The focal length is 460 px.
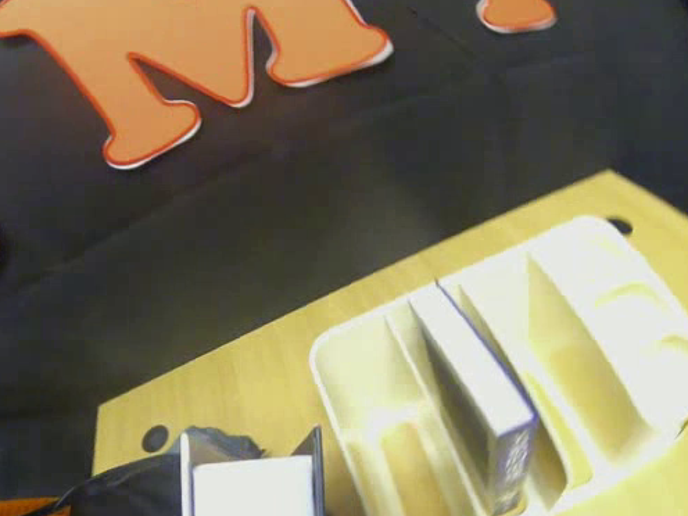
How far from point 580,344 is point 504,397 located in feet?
0.567

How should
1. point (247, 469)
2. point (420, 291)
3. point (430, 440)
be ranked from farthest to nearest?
point (430, 440) > point (420, 291) > point (247, 469)

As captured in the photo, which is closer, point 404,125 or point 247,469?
point 247,469

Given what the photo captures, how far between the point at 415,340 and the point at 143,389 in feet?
1.734

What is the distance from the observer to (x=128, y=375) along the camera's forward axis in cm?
62.2

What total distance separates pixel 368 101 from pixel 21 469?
35.61 inches

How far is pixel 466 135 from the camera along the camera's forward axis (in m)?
0.579

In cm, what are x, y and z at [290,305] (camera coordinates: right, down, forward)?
(-8.4, 8.6, 69.8)

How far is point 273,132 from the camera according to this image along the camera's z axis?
0.490 metres

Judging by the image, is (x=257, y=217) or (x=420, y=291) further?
(x=257, y=217)

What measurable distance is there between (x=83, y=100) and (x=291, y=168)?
25.5 centimetres

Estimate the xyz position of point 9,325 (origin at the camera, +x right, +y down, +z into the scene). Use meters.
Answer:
(-0.453, 0.080, 0.476)

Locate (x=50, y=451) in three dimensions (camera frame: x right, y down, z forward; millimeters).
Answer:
(-527, 379, 601)

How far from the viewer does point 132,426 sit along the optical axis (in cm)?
63.8

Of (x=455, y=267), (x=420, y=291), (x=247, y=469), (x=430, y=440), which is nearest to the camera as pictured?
(x=247, y=469)

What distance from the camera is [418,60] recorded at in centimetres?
48.7

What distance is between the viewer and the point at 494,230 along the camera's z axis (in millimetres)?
758

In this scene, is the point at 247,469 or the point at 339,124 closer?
the point at 247,469

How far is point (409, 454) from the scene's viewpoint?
0.472 m

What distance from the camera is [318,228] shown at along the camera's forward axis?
607 mm

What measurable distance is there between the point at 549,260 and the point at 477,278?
82 millimetres

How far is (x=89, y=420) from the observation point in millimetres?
622

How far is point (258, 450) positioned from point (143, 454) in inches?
8.64
